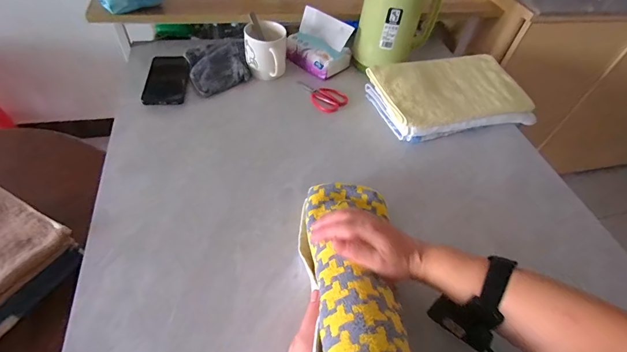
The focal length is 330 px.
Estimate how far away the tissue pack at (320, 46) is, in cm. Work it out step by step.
Edge pixels: (289, 35), (349, 65)
Actual span across the line of sight ~ 15.0 cm
Span in the image = sqrt((349 - 289)**2 + (65 - 35)**2) = 67 px
Depth = focal length * actual span / span in the image = 330 * 15.0 / 67 = 73.9 cm
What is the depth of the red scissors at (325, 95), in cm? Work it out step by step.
Edge pixels: (297, 83), (345, 95)
Actual span across the line of sight ~ 10.6 cm
Span in the image = sqrt((345 - 297)**2 + (95 - 83)**2) = 49 px
Depth = focal length * actual span / span in the image = 330 * 10.6 / 49 = 71.4 cm
